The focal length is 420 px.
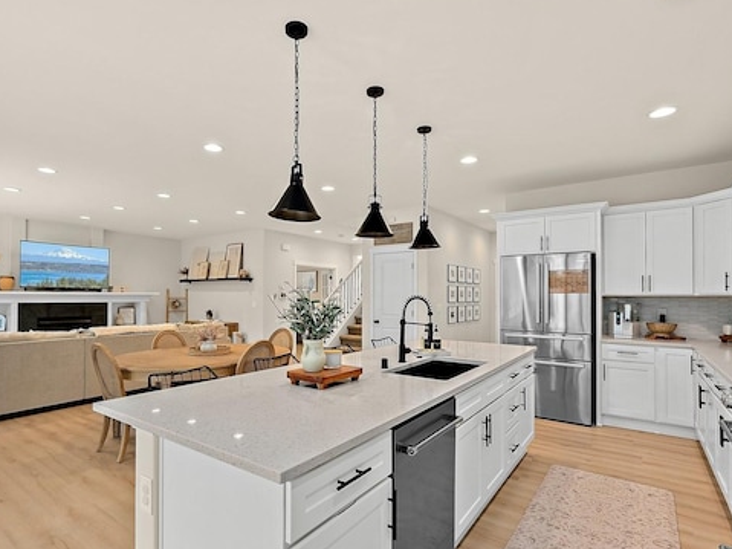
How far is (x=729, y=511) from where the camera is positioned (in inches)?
105

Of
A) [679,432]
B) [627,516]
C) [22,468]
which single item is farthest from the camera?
[679,432]

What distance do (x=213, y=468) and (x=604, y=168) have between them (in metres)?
4.83

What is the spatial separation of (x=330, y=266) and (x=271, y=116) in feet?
24.5

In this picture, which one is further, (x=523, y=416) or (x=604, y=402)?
(x=604, y=402)

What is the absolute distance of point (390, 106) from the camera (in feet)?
10.1

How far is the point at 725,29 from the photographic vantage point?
226cm

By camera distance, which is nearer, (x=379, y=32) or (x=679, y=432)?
(x=379, y=32)

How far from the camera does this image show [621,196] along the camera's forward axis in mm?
4948

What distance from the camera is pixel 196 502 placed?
1.33 meters

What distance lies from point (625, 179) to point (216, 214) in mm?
5995

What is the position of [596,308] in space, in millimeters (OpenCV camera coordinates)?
(2401, 362, 4482)

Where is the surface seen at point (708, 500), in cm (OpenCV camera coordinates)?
(229, 152, 286)

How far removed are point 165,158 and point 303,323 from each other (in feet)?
10.1

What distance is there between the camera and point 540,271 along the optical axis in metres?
4.77

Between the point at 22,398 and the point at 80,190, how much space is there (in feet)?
8.86

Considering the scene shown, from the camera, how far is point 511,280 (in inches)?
194

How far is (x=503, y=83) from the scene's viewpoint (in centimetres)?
279

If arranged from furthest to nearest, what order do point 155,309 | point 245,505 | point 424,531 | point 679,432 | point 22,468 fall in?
point 155,309 → point 679,432 → point 22,468 → point 424,531 → point 245,505

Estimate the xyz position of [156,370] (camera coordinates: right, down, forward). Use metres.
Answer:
(-1.71, 0.79, 3.32)

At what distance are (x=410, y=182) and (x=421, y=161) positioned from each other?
2.63ft

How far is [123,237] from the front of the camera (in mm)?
9276

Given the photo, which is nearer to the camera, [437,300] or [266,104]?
[266,104]
